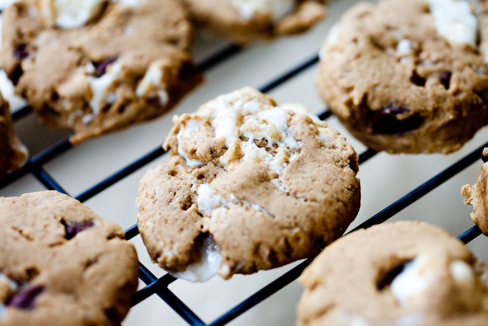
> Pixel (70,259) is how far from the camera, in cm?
about 16.4 cm
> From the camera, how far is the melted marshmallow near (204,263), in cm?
about 17.4 cm
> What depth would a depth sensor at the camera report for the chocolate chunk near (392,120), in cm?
about 19.7 cm
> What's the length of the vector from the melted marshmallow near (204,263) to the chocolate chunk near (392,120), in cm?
about 7.1 cm
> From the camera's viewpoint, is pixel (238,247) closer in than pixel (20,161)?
yes
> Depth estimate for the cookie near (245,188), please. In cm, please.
about 17.3 cm
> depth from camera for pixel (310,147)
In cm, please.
about 18.2 cm
